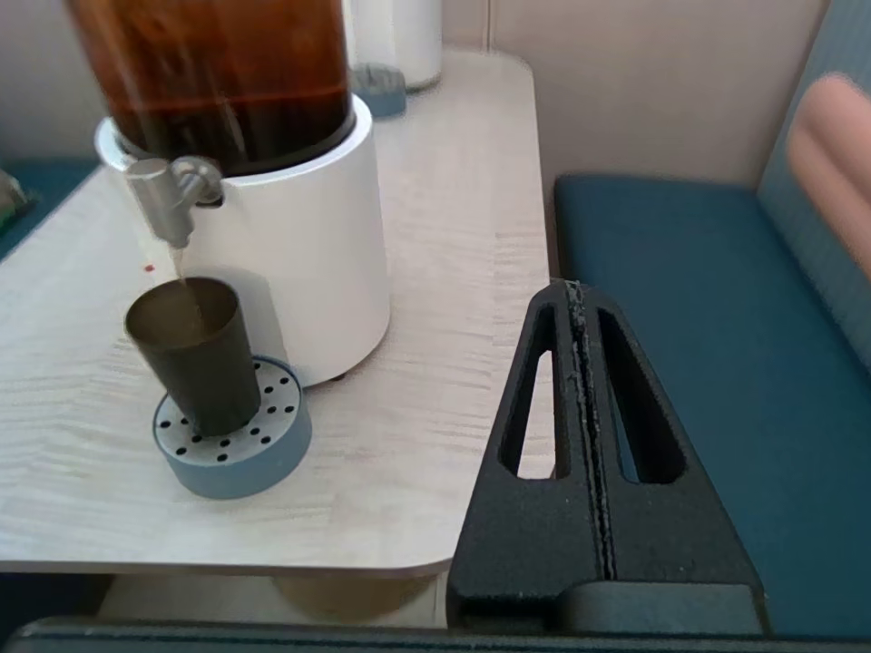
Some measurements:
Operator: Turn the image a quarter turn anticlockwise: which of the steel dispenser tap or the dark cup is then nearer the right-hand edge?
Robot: the dark cup
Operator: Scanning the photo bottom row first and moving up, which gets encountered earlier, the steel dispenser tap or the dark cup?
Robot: the dark cup
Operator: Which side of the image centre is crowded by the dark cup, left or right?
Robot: left
